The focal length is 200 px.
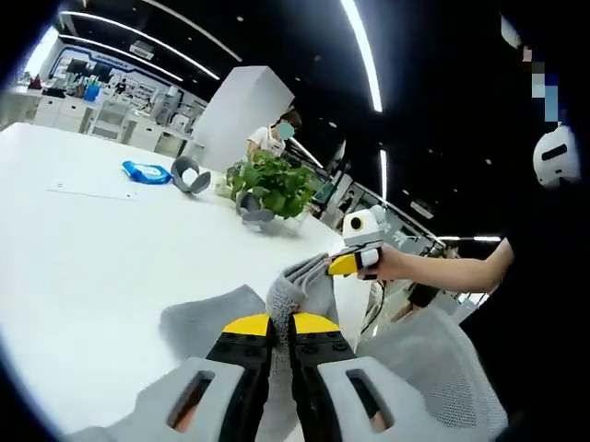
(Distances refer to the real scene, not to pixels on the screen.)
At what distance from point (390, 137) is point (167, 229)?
12.954 ft

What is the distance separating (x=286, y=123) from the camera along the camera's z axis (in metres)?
1.536

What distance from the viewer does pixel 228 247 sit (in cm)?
46.0

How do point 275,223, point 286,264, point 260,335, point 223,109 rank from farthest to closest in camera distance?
point 223,109
point 275,223
point 286,264
point 260,335

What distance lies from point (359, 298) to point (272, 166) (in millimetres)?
593

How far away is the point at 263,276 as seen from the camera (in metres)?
0.427

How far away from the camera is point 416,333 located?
27.3 cm

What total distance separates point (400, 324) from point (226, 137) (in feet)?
11.243

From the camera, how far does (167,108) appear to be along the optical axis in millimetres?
2404

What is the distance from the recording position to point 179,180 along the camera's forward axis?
60.5 cm

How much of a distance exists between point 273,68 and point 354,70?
1695 mm

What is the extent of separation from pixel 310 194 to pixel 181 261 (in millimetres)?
674

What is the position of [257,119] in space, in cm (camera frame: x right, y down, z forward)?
(-57.4, -195.4, 323.3)

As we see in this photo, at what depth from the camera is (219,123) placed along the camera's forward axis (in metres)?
2.988

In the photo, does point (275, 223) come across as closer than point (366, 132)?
Yes

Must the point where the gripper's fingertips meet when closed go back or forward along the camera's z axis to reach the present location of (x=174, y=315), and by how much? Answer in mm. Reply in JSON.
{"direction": "forward", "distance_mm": 76}

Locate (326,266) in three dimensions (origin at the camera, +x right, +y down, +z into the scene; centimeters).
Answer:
(4.8, 5.4, 24.0)

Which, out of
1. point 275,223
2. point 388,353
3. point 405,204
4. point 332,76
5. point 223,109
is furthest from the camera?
point 405,204

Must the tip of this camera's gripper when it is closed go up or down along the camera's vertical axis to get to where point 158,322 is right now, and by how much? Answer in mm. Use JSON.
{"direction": "down", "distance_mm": 68}

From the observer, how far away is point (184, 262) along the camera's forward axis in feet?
1.017

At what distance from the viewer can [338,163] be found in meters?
2.099

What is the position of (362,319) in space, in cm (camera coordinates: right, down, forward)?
(20.9, 27.0, 47.4)

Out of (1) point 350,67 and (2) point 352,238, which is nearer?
(2) point 352,238

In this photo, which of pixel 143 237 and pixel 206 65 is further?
pixel 206 65

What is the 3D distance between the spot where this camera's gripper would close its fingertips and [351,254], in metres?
0.169

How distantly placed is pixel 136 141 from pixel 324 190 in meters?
2.497

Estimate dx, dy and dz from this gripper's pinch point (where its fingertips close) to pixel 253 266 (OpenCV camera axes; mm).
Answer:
(-80, 49, 321)
